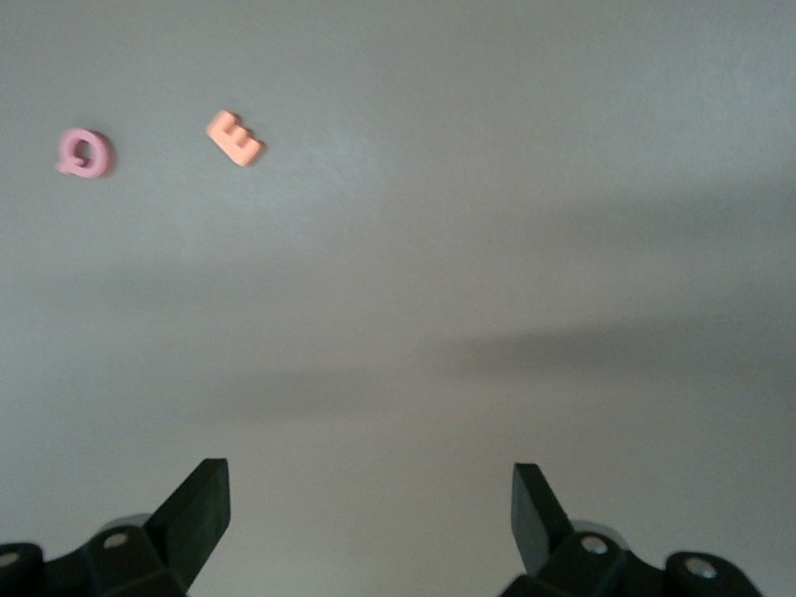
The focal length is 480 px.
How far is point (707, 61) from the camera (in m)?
0.266
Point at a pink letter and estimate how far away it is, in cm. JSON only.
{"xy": [85, 153], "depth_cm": 33.1}
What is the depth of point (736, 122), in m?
0.271
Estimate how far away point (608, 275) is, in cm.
30.0
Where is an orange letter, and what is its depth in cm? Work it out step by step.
Position in the image: (234, 137)
Edge pixels: (215, 118), (255, 160)
Apparent size = √((255 − 215)² + (160 − 118)²) = 58 px
True size ≈ 3.6 cm
Depth = focal length × true size / apparent size = 480 × 3.6 / 58 = 29.8 cm
